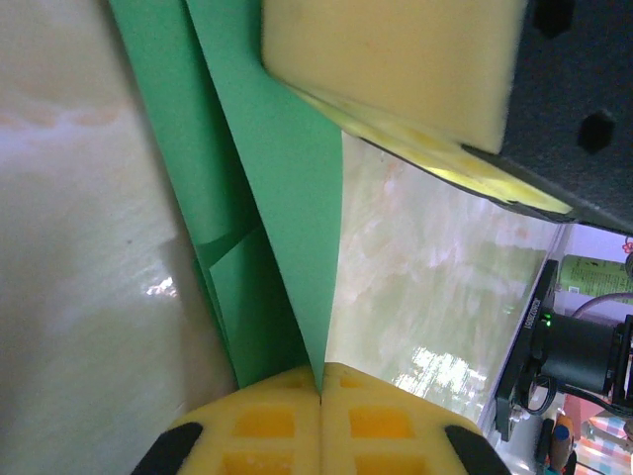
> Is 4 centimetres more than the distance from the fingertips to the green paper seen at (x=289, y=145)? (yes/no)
No
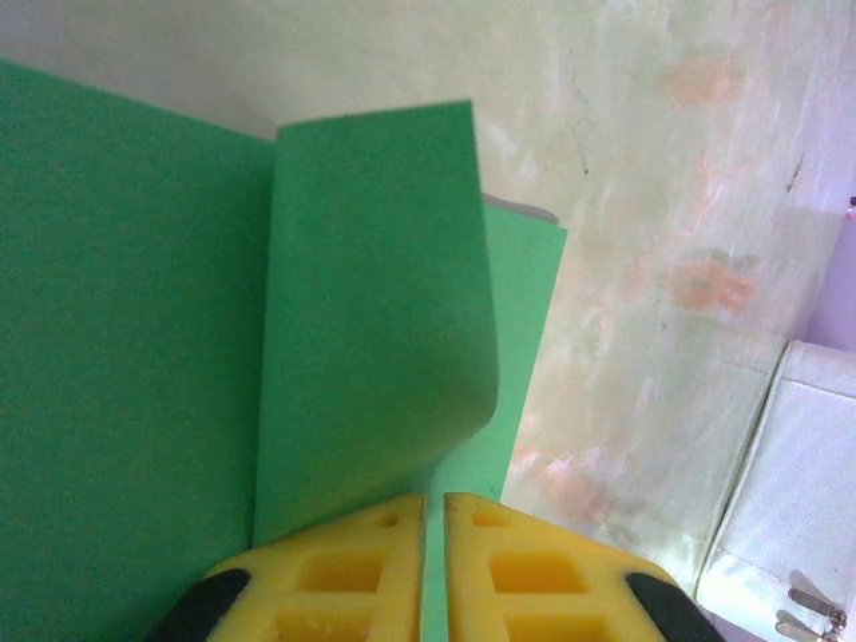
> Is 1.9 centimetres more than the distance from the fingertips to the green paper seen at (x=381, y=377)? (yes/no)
No
